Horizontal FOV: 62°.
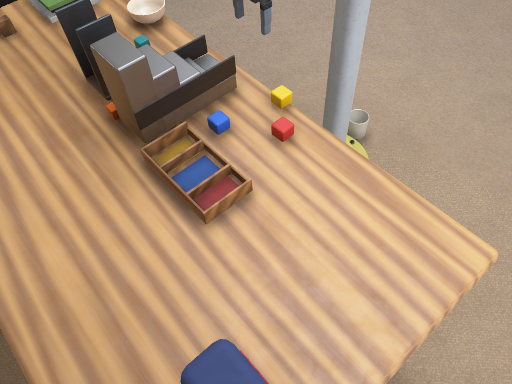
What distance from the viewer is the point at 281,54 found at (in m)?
2.41

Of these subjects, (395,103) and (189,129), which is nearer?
(189,129)

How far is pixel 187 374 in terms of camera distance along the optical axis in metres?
0.32

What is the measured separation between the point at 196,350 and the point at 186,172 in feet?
1.29

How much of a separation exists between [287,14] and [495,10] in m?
1.24

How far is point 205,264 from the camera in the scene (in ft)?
2.74

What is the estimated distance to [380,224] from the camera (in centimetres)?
86.8

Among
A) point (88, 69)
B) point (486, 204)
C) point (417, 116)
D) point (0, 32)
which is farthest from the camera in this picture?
point (417, 116)

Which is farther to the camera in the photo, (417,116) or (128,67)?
(417,116)

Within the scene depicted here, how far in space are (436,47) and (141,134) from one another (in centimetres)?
198.6

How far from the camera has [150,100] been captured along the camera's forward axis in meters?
0.95

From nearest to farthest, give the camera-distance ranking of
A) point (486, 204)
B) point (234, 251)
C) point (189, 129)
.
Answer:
point (234, 251) < point (189, 129) < point (486, 204)

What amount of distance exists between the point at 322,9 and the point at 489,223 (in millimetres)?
1651

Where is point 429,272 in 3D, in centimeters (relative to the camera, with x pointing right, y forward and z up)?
(32.5, 80.2, -15.1)

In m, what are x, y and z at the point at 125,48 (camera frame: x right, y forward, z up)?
(-0.272, 0.891, 0.299)

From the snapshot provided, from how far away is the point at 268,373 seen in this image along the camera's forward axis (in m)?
0.71

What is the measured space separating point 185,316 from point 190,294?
4.2 centimetres

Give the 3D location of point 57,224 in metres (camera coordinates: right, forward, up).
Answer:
(-0.421, 0.907, -0.069)

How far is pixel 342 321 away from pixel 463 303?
0.98 metres

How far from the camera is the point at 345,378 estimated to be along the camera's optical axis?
70.1 centimetres

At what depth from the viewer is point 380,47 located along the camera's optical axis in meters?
2.40

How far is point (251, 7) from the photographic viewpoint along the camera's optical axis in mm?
2699

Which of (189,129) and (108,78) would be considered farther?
(189,129)
